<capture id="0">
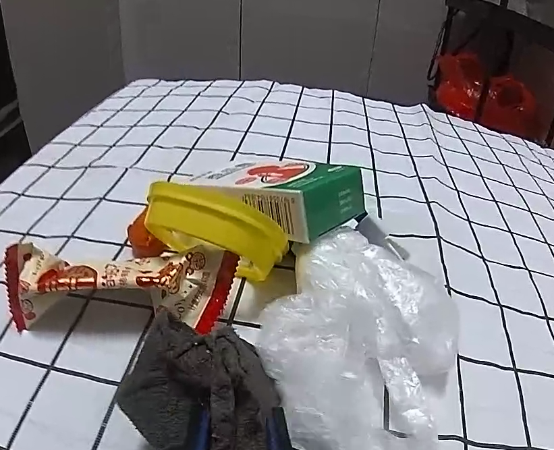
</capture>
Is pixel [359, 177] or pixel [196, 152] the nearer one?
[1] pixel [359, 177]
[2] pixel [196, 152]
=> [1] pixel [359, 177]
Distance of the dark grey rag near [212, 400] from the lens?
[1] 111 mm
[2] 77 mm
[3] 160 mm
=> [1] 111 mm
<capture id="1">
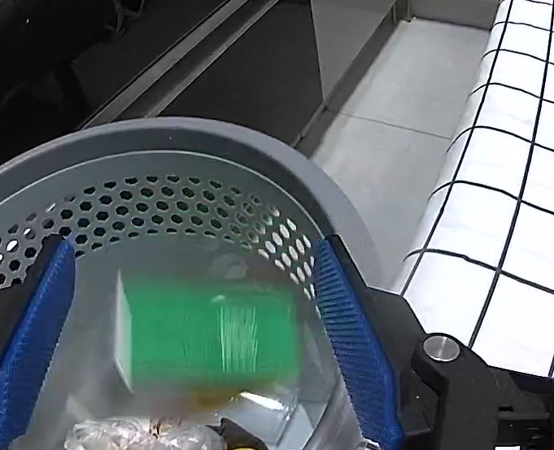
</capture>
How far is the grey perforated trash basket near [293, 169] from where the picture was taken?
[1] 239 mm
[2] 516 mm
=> [1] 239 mm
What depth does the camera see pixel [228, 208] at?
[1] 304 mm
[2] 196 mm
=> [1] 304 mm
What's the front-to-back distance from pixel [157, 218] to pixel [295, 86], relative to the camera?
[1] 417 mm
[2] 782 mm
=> [1] 417 mm
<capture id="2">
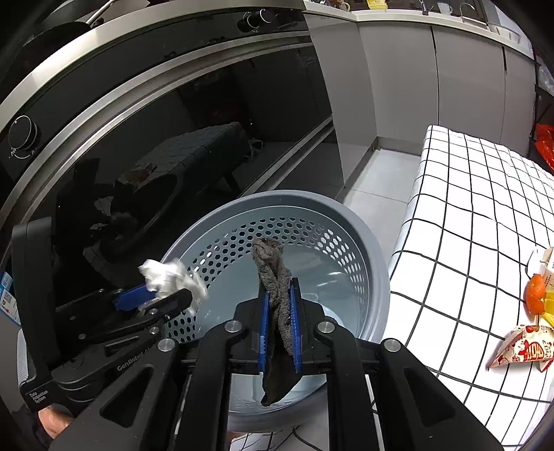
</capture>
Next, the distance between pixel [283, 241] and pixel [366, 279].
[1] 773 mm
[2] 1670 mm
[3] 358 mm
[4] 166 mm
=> [4] 166 mm
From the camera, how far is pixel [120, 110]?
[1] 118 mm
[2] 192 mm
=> [2] 192 mm
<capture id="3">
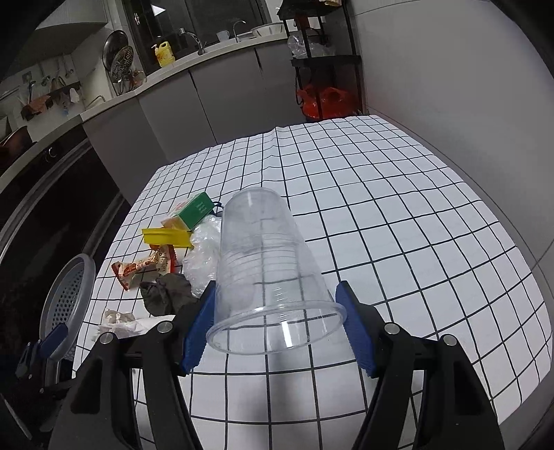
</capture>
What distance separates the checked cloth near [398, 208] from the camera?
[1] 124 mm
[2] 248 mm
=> [2] 248 mm
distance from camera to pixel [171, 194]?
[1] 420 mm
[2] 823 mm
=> [1] 420 mm
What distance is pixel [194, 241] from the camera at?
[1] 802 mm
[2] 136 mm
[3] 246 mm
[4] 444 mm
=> [3] 246 mm
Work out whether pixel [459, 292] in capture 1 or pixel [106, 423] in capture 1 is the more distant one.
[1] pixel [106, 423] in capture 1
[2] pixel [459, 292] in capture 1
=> [1] pixel [106, 423] in capture 1
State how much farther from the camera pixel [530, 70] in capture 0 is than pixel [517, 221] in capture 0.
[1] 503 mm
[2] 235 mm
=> [1] 503 mm
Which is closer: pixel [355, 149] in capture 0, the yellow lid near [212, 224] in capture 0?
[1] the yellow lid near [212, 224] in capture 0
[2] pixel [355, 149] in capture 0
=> [1] the yellow lid near [212, 224] in capture 0
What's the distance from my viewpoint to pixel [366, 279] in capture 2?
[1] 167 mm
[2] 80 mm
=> [1] 167 mm
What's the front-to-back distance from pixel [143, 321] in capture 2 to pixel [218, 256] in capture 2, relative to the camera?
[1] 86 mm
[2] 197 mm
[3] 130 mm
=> [2] 197 mm
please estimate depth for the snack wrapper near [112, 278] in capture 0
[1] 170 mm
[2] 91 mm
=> [1] 170 mm
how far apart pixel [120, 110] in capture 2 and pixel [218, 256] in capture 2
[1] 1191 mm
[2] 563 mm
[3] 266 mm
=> [3] 266 mm
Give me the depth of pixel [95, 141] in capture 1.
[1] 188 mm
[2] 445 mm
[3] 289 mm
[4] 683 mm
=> [3] 289 mm
